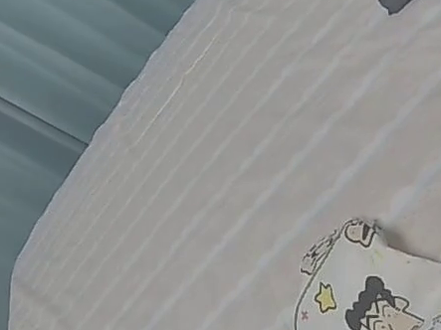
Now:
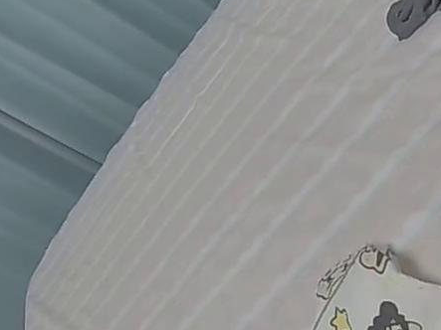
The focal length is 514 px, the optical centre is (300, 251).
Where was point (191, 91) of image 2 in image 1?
[178, 70]
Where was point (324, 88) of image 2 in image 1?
[312, 64]
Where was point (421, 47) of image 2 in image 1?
[411, 20]
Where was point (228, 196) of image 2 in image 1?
[213, 173]
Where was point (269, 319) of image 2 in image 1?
[252, 297]
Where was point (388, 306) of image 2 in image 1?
[374, 281]
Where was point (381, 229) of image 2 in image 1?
[368, 203]
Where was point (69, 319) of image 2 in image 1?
[53, 300]
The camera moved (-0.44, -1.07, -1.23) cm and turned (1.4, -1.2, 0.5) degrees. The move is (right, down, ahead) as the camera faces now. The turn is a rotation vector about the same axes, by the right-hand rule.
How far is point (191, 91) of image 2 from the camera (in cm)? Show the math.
Same point in image 1: (178, 70)
Lens distortion: too large to triangulate
Depth by eye ~ 96.4 cm
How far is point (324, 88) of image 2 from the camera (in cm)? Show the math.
Same point in image 1: (312, 64)
Lens distortion: too large to triangulate
Depth by eye ~ 61.6 cm
